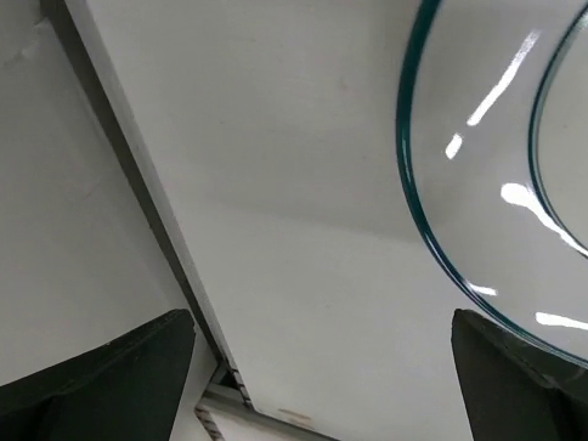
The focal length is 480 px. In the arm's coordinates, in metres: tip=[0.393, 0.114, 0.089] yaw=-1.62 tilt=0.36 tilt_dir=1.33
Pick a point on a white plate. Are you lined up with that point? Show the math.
White plate: pixel (561, 174)
Where the gripper would land: (380, 192)
Offset right in the image ≈ 0.062 m
Offset up in the image ≈ 0.026 m
Image right, in the arm's axes = (cos(yaw), sin(yaw)) = (cos(-1.62), sin(-1.62)) = (-0.049, -0.999)
Image up, in the arm's axes = (-sin(yaw), cos(yaw)) = (0.999, -0.049)
Move = offset right * image right + offset up * image up = 0.062 * (-0.049, -0.999) + 0.026 * (0.999, -0.049) = (0.023, -0.063) m
New position = tip + move = (0.393, 0.114) + (0.023, -0.063) = (0.416, 0.051) m
Distance to move = sqrt(0.023^2 + (-0.063)^2) = 0.067 m
Lined up (within 0.02 m)? 0.067 >= 0.02, so no
